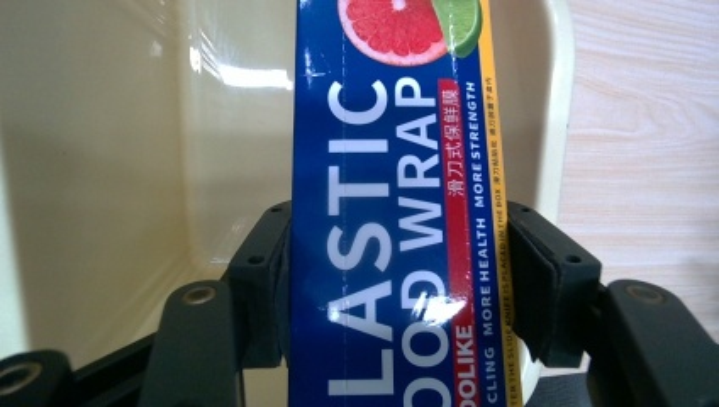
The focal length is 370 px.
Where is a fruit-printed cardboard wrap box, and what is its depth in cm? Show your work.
Location: (406, 341)
Opposite edges: (294, 202), (504, 202)
Size in the image = 504 − 294 = 210 px
True size ≈ 5.0 cm
Depth = focal length × true size / size in the image = 370 × 5.0 / 210 = 8.8 cm
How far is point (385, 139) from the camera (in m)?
0.09
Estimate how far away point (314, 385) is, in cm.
7.9
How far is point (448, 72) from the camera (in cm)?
9.1
